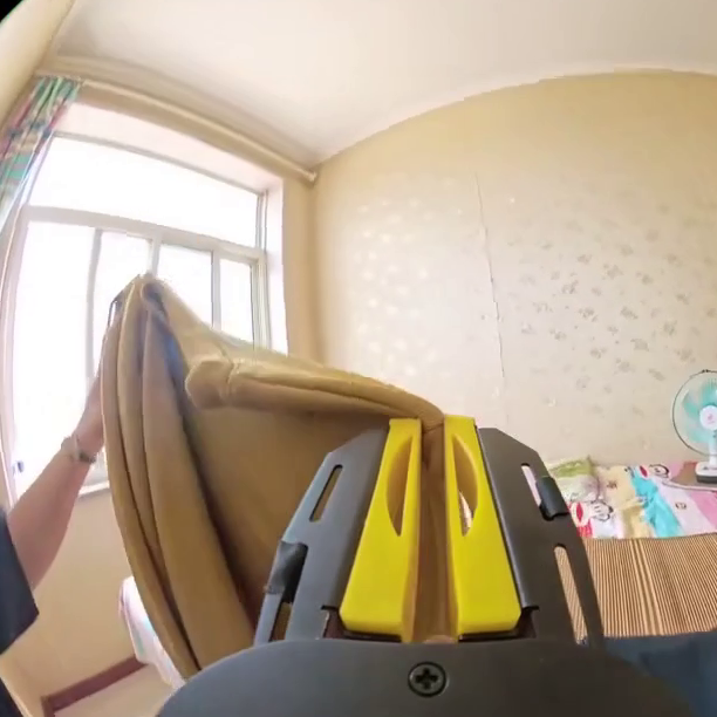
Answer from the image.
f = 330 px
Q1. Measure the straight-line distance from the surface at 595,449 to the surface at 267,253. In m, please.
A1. approximately 2.710 m

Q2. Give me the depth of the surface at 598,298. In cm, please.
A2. approximately 148.8 cm

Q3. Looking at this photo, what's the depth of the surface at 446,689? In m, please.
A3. approximately 0.032 m

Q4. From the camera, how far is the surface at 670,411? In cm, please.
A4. approximately 120.7 cm

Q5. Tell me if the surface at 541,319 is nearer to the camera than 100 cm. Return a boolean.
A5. false

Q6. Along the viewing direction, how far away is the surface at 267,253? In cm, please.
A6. approximately 264.4 cm

